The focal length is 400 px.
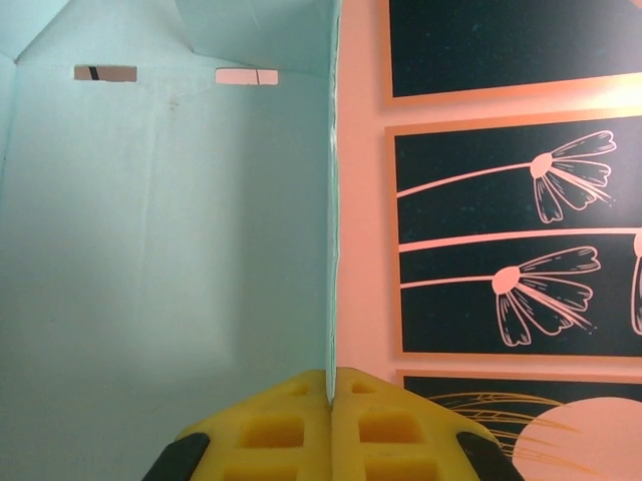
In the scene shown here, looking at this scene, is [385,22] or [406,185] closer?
[385,22]

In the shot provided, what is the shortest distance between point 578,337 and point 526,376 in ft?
0.29

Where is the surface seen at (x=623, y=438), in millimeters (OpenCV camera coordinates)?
(436, 279, 566)

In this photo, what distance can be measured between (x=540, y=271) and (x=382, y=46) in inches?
13.15

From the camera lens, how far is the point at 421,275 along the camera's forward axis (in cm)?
52.8

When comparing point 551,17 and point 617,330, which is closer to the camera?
point 551,17

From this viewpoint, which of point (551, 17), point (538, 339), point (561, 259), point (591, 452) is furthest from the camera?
point (591, 452)

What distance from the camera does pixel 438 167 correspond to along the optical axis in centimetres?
47.4

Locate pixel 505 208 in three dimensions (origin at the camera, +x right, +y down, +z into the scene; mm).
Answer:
(223, -43, 478)

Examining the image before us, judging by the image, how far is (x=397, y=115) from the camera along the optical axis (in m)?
0.46

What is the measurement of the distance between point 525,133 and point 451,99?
0.09 m

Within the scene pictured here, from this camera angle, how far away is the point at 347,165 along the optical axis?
0.49 m

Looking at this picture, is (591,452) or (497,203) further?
(591,452)

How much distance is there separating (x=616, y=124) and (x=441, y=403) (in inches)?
16.98

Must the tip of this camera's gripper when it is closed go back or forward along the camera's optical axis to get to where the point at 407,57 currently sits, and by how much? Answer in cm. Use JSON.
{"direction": "forward", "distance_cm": 34.3}

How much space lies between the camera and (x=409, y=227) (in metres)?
0.51

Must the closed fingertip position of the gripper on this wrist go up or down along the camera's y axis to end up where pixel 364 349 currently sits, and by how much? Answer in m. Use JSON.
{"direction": "down", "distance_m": 0.120}

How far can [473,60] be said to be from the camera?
1.400 ft

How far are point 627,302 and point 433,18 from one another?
0.42 metres

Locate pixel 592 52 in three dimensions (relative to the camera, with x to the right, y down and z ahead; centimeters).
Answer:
(28.1, -19.9, 40.6)

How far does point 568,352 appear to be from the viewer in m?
0.53

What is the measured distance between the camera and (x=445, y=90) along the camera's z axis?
1.451ft

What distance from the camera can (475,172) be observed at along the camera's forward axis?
46.9 cm

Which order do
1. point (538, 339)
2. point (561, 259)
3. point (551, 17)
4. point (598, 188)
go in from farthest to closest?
point (538, 339), point (561, 259), point (598, 188), point (551, 17)

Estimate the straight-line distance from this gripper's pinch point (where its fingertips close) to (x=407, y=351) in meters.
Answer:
0.51

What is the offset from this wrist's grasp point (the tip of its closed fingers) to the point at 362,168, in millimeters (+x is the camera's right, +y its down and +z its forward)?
(50, -128, 395)

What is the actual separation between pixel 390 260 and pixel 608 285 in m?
0.27
